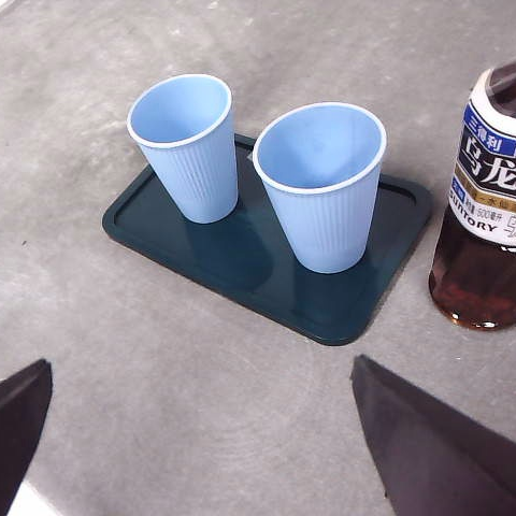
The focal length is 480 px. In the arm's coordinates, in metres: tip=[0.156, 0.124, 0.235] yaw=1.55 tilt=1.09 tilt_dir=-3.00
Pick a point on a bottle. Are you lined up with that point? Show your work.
Bottle: pixel (484, 274)
Going straight down, the gripper lands: below the picture
Offset right in the picture ≈ 0.124 m
Offset up in the picture ≈ 0.118 m
Picture right, in the arm's axes = (cos(yaw), sin(yaw)) = (cos(1.55), sin(1.55)) = (0.021, 1.000)
Picture up, in the arm's axes = (-sin(yaw), cos(yaw)) = (-1.000, 0.021)
Move = offset right * picture right + offset up * picture up = 0.124 * (0.021, 1.000) + 0.118 * (-1.000, 0.021) = (-0.115, 0.126) m
Goal = tip + move = (0.156, 0.124) + (-0.115, 0.126) = (0.041, 0.250) m
Length of the move = sqrt((-0.115)^2 + 0.126^2) = 0.171 m
Lined up (within 0.02 m)? 0.171 >= 0.02, so no
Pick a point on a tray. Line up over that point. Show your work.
Tray: pixel (240, 257)
Going straight down, the gripper lands: below the picture
Offset right in the picture ≈ -0.028 m
Offset up in the picture ≈ 0.205 m
Picture right, in the arm's axes = (cos(yaw), sin(yaw)) = (cos(1.55), sin(1.55)) = (0.021, 1.000)
Picture up, in the arm's axes = (-sin(yaw), cos(yaw)) = (-1.000, 0.021)
Move = offset right * picture right + offset up * picture up = -0.028 * (0.021, 1.000) + 0.205 * (-1.000, 0.021) = (-0.206, -0.024) m
Goal = tip + move = (0.156, 0.124) + (-0.206, -0.024) = (-0.050, 0.100) m
Length of the move = sqrt((-0.206)^2 + (-0.024)^2) = 0.207 m
Already lined up (within 0.02 m)? 0.207 >= 0.02, so no
